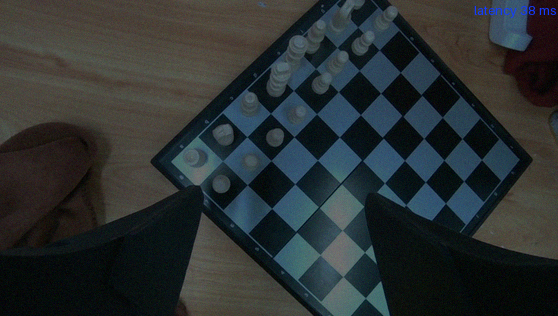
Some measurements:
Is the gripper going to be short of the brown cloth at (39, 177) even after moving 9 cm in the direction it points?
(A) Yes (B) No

B

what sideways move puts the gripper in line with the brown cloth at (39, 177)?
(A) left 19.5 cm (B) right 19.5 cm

A

